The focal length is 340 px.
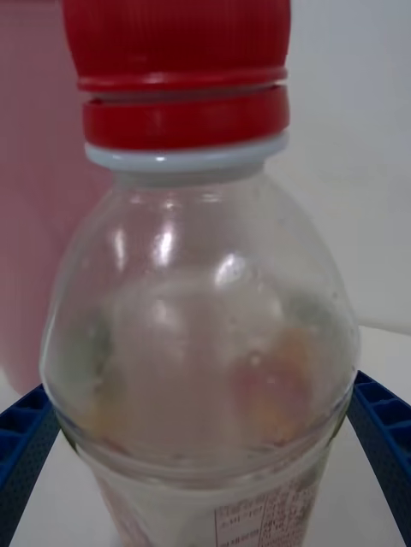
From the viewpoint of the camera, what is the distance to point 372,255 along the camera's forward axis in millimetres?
260

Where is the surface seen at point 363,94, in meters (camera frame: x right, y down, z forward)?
(0.102, -0.115, 0.211)

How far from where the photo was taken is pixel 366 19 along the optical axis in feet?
0.631

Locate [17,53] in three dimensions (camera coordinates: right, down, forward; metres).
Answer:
(-0.066, -0.080, 0.120)

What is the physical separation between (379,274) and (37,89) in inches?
10.09

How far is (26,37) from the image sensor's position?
118 mm

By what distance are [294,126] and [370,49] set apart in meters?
0.059

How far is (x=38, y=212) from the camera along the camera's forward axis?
15.3 cm

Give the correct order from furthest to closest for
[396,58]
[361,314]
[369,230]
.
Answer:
[361,314] > [369,230] > [396,58]

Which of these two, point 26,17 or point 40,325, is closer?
point 26,17

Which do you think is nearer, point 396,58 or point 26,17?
point 26,17

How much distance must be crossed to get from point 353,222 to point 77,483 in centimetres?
25.1

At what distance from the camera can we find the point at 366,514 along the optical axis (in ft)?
0.548

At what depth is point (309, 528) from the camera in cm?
16.3

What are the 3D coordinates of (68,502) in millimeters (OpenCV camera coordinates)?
(-71, 122, 178)

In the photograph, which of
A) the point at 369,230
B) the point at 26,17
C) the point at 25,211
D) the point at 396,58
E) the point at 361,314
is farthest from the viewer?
the point at 361,314

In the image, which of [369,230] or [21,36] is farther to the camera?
[369,230]

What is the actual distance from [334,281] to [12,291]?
234 millimetres

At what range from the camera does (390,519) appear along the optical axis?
16.5 cm

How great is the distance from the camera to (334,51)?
205 millimetres

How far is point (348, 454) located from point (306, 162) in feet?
0.634

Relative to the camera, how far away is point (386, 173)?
22.8 cm

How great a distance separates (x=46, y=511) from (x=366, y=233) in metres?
0.270
